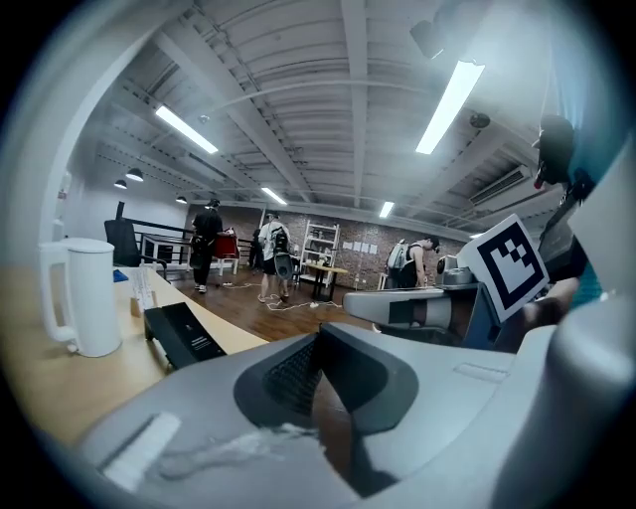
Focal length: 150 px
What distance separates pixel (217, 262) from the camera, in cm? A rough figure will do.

Approximately 385 cm

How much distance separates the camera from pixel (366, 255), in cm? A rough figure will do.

Approximately 478 cm

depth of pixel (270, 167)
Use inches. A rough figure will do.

Approximately 140 in

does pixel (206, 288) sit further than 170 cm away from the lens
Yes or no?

Yes

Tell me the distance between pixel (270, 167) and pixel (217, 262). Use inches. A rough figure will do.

Approximately 121 in

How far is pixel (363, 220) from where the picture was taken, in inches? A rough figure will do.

Approximately 187 in

